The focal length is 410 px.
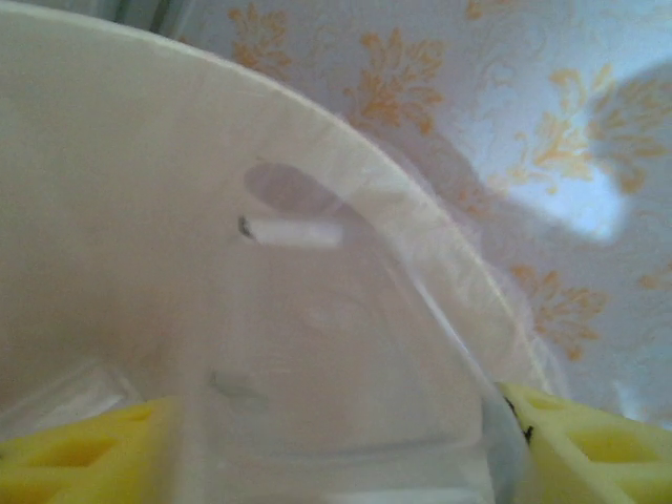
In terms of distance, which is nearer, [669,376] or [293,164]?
[293,164]

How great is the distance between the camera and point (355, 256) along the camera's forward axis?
0.184 metres

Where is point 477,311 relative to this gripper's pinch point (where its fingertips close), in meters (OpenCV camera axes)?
(0.059, -0.011, 0.075)

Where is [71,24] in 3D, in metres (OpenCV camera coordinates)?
(-0.059, -0.052, 0.093)

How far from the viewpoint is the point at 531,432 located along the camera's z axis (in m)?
0.068

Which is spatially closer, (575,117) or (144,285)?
(575,117)

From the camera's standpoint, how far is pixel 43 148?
0.115m

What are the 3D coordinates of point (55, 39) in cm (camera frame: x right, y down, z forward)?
(-6.3, -4.8, 9.3)

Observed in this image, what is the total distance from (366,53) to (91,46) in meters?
0.148

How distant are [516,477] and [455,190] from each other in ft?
0.553

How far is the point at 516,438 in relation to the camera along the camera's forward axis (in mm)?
70

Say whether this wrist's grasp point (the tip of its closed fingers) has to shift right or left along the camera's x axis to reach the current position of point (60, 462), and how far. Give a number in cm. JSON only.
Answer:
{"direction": "left", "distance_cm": 4.7}

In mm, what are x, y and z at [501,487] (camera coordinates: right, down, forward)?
(32, 43, 76)

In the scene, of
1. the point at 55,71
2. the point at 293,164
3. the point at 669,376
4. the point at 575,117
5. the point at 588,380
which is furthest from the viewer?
the point at 588,380

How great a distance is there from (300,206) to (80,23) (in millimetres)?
96

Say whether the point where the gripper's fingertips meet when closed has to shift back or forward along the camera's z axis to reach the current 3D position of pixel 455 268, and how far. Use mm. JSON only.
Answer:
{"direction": "forward", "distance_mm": 71}

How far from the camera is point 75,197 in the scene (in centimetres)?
13.9

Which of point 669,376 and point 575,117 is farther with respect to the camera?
point 669,376

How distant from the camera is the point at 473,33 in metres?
0.182

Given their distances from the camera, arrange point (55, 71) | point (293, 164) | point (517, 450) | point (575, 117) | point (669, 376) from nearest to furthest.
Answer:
point (517, 450) → point (55, 71) → point (293, 164) → point (575, 117) → point (669, 376)

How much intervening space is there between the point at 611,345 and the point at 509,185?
0.315 feet

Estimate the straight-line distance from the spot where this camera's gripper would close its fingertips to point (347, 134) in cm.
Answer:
8.8

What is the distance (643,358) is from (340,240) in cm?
15.9

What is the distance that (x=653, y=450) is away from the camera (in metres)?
0.061

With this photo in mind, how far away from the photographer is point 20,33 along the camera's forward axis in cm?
8.8

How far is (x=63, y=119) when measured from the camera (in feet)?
0.361

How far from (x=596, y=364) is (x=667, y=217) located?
0.085m
